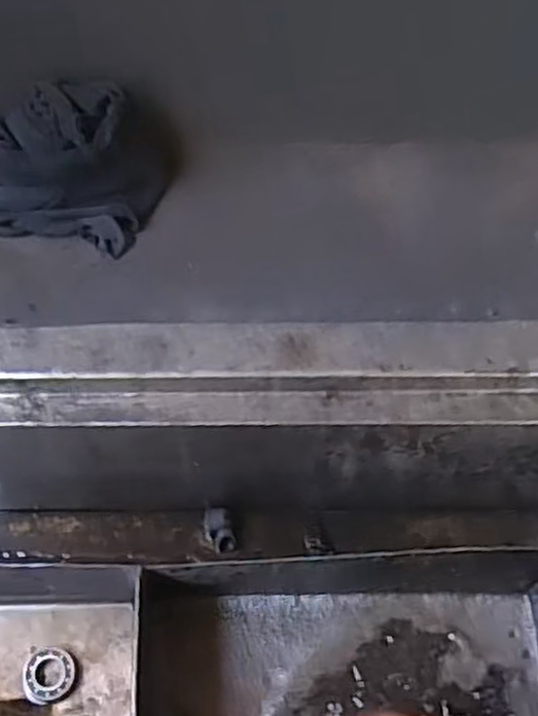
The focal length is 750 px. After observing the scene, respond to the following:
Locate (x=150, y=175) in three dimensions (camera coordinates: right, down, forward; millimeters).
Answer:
(-102, -154, 668)

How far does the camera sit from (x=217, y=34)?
2.257 ft

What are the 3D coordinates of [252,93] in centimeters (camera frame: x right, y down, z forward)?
(-1.6, -22.9, 70.0)

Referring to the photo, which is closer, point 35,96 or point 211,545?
point 35,96

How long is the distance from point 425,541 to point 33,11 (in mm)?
580

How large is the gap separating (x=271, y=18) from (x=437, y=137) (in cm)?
17.9

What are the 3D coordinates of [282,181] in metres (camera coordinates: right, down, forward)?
(0.011, -0.152, 0.693)

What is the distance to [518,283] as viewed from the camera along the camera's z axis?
2.090 feet

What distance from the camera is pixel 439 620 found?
2.180 feet

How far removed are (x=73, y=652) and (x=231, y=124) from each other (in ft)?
1.625

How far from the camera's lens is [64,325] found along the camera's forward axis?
60.7cm

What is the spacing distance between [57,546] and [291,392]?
310mm

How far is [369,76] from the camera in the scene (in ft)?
2.324

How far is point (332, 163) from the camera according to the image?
706 mm

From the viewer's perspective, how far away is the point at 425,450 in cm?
63.8

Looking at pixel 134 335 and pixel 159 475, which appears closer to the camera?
pixel 134 335

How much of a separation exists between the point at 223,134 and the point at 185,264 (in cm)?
13.5

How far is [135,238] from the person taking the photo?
649 mm

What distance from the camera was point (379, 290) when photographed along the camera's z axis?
630 mm

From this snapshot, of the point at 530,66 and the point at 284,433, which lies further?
the point at 530,66

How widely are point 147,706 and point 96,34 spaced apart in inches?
22.49
